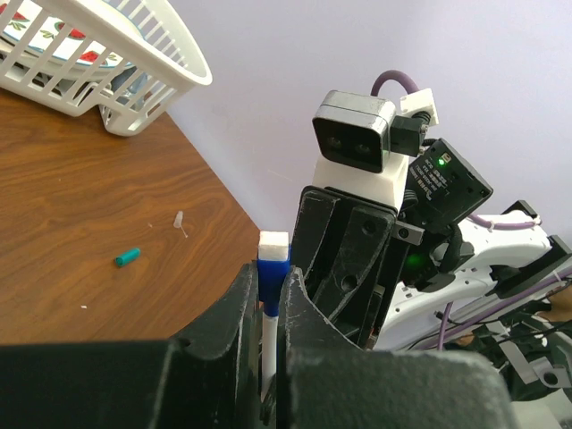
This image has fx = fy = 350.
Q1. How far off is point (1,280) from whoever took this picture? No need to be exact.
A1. 29 centimeters

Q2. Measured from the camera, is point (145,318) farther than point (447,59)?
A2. no

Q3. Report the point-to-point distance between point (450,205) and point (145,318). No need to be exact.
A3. 33 centimeters

